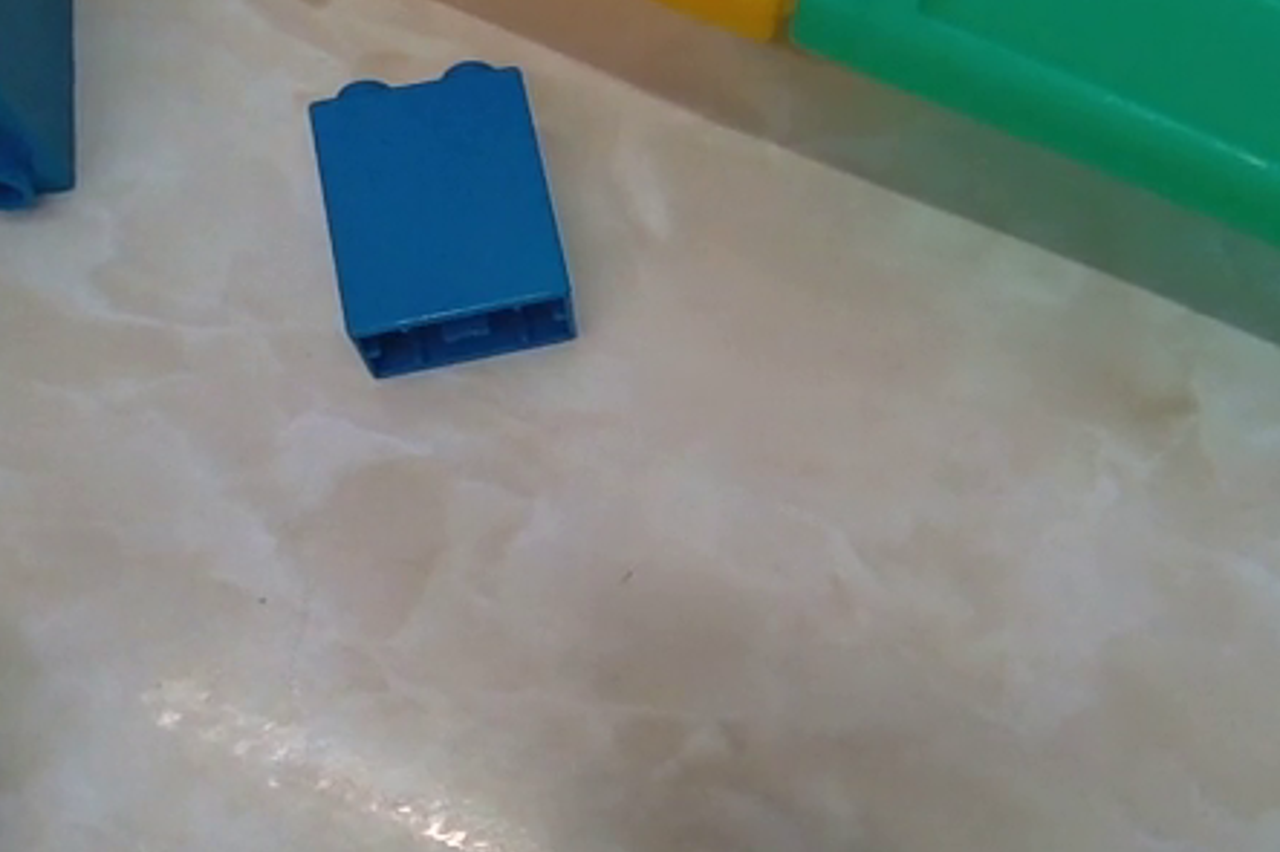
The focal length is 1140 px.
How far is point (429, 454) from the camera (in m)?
0.17
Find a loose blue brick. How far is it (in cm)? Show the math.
Position in the image: (446, 220)
Edge pixels: (416, 85), (468, 360)
Apparent size = sqrt((468 - 416)**2 + (360 - 85)**2) = 280 px
True size ~ 4.0 cm
Distance = focal length * true size / apparent size = 1140 * 4.0 / 280 = 16.3 cm
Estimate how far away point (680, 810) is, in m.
0.16
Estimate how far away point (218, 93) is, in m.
0.18
